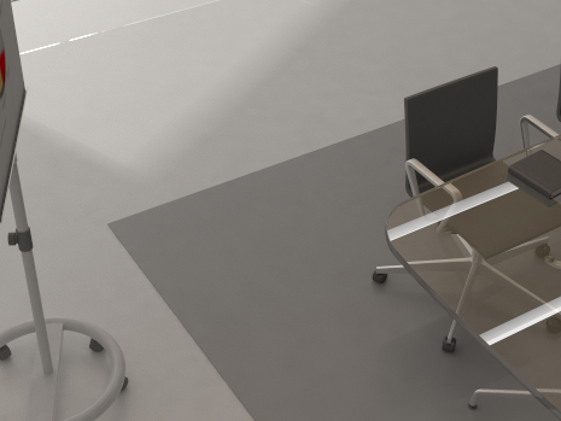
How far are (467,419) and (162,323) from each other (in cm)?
117

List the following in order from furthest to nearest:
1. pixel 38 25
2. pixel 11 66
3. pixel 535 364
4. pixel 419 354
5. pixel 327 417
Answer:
pixel 38 25 → pixel 419 354 → pixel 327 417 → pixel 11 66 → pixel 535 364

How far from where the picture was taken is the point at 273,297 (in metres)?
4.12

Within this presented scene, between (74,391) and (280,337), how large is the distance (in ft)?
2.51

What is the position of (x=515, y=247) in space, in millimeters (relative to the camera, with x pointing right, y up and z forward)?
(714, -113, 3248)

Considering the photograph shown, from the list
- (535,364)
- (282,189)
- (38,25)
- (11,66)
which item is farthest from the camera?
(38,25)

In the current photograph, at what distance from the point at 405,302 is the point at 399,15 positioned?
2.31 meters

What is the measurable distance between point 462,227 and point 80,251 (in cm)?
171

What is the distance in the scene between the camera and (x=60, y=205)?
4561 millimetres

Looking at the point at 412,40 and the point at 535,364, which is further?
the point at 412,40

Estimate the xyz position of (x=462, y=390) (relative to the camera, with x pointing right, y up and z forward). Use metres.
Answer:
(0.64, -0.63, 3.76)

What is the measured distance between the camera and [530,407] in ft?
12.1

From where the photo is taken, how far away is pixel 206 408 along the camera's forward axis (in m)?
3.69

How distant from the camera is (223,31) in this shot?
5740 millimetres

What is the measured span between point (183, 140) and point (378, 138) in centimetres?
90

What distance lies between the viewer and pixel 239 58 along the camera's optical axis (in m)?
5.53

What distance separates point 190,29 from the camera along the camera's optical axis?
5760mm

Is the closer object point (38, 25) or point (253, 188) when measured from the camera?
point (253, 188)

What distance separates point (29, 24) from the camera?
5.48 metres

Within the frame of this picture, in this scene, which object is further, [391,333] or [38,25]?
[38,25]

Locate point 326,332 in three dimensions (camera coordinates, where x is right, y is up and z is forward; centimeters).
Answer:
(17, -45, 397)

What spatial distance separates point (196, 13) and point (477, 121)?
2.39m

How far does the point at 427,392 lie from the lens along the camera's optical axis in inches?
147
